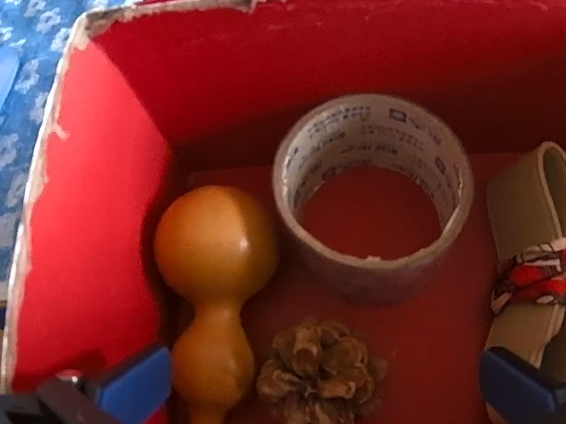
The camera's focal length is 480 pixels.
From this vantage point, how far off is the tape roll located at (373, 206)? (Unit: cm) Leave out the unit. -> 24.6
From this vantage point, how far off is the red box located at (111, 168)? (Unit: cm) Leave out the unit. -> 16.9
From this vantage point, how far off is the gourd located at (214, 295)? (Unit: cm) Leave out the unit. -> 19.5
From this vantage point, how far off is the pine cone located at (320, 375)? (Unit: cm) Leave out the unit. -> 18.1
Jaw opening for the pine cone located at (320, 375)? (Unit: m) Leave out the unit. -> 0.048
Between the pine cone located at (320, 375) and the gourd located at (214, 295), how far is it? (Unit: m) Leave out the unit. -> 0.056
